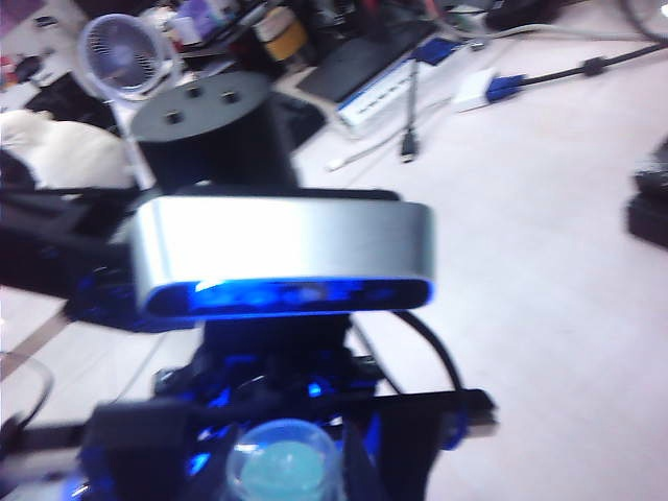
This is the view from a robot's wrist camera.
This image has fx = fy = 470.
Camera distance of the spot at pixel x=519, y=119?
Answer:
Approximately 20.0 inches.
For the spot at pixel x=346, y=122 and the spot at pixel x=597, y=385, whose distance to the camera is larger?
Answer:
The spot at pixel x=346, y=122.
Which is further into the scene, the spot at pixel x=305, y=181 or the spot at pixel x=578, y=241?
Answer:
The spot at pixel x=305, y=181.
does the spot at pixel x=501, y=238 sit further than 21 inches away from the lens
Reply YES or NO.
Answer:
NO.
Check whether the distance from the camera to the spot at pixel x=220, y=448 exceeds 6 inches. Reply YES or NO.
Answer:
NO.
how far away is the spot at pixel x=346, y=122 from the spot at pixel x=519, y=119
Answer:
Approximately 10.2 inches.
